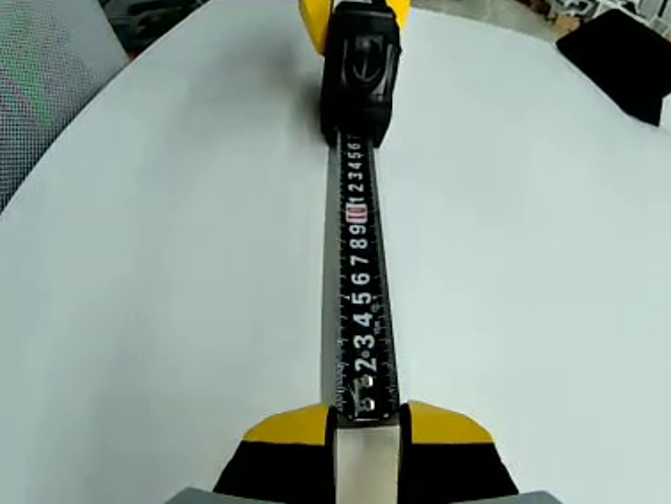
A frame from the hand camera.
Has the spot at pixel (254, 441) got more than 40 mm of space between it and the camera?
Yes
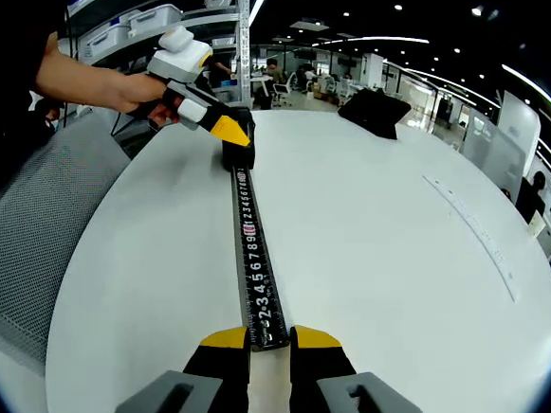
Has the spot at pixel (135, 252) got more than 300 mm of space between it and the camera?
No
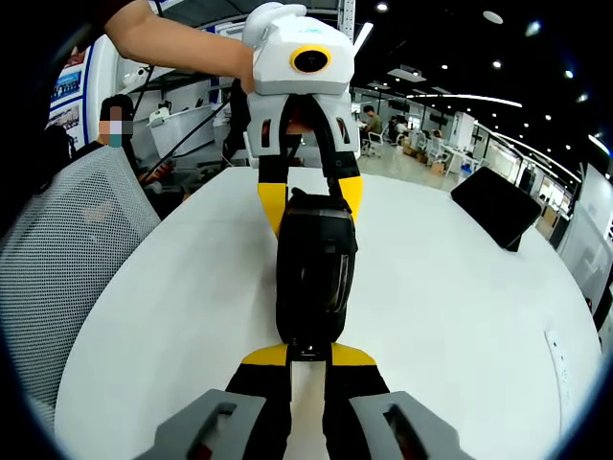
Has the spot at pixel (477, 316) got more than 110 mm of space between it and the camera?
Yes
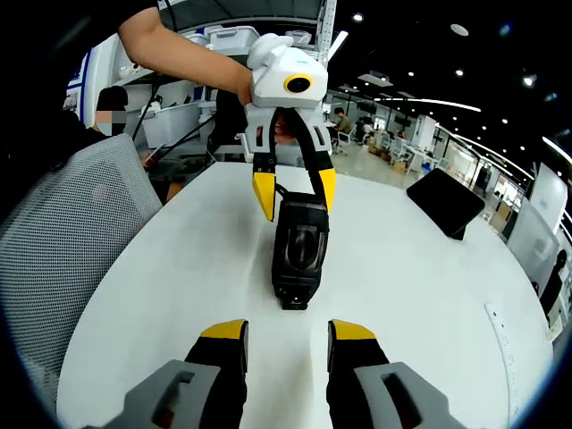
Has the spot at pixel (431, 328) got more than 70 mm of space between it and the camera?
Yes
